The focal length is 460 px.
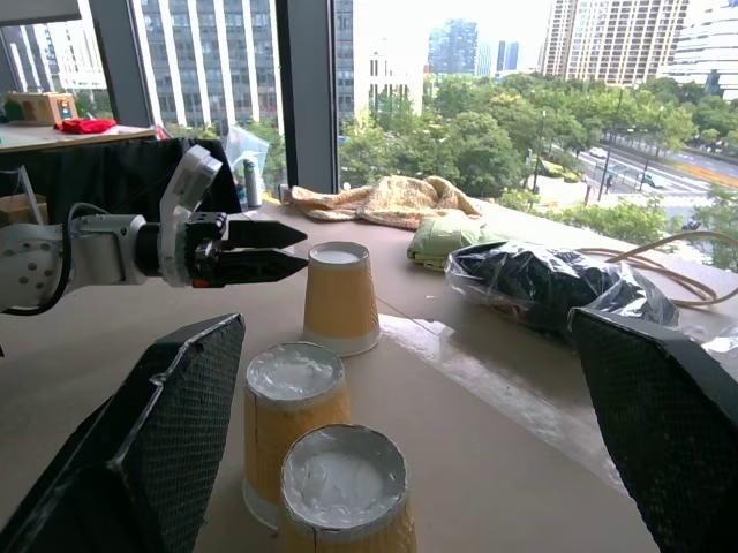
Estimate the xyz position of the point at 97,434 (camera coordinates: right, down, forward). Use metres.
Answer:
(-0.035, 0.021, 0.060)

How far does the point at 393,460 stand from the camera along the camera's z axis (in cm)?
17.8

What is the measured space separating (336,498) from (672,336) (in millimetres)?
129

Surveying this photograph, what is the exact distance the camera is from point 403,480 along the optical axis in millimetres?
169

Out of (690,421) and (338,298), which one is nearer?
(690,421)

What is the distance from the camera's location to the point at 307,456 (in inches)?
7.11

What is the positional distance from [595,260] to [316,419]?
31.5 cm

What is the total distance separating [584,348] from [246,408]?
201 millimetres

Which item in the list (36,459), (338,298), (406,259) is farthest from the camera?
(406,259)

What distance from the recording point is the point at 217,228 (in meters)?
0.368

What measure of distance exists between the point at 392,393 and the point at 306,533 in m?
0.197

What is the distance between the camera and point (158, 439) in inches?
2.57

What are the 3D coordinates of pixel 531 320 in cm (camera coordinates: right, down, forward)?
(15.9, 4.2, 43.4)

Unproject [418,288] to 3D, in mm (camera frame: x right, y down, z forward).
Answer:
(60, 13, 500)

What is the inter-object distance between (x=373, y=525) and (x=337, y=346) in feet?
0.808

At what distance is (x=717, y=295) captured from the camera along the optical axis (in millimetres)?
499

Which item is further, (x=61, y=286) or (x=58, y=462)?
(x=61, y=286)

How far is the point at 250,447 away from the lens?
0.253m

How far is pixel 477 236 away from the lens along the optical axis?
0.584 meters

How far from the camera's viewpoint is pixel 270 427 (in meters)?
0.241

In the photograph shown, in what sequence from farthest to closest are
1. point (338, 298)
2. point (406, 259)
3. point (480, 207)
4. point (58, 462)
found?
point (480, 207)
point (406, 259)
point (338, 298)
point (58, 462)

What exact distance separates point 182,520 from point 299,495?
0.105 metres
